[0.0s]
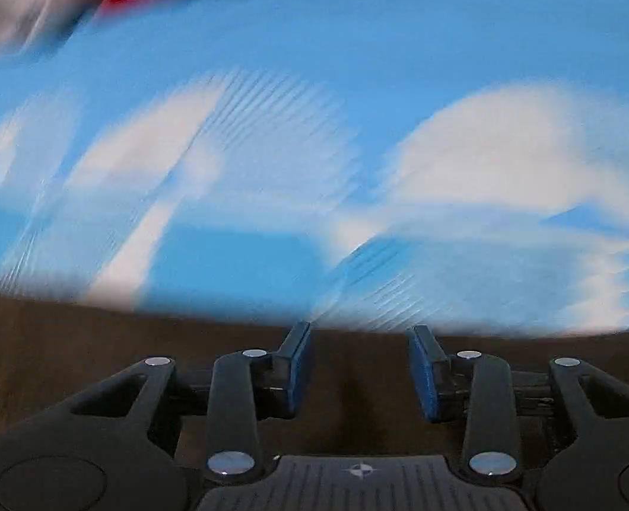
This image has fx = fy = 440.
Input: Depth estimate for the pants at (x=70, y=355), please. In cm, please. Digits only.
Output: 27.6
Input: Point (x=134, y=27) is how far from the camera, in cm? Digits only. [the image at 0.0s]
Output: 60.2
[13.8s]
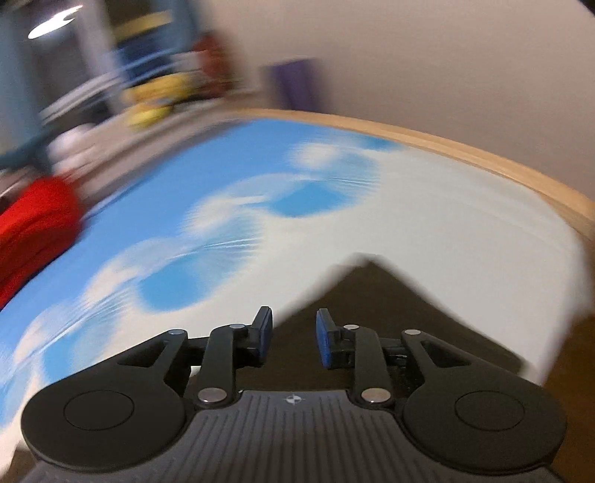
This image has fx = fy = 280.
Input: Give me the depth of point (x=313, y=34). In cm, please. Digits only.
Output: 97.7
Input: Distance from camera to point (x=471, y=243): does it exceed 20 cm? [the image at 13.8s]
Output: Yes.
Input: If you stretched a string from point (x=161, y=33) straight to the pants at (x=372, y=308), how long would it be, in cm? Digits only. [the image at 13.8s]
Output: 217.4
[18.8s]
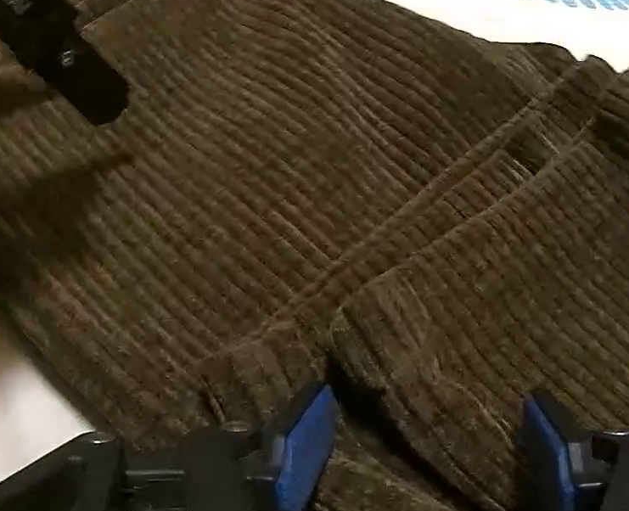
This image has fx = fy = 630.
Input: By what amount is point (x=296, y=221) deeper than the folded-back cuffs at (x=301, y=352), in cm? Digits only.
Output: 3.4
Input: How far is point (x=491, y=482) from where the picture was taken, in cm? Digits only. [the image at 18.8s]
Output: 13.6
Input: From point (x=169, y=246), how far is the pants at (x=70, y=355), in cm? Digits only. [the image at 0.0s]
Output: 11.0
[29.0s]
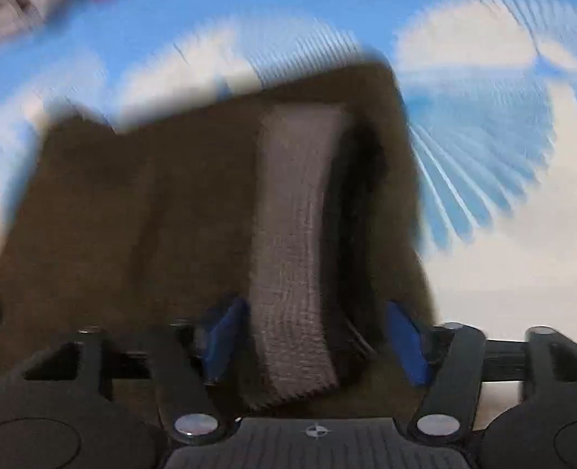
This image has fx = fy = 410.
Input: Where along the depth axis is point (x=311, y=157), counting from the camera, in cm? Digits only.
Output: 18.7
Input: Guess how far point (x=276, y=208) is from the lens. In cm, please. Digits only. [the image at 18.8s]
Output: 21.4
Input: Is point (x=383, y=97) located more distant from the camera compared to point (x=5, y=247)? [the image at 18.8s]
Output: Yes.
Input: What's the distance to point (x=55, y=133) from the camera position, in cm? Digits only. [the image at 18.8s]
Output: 23.0
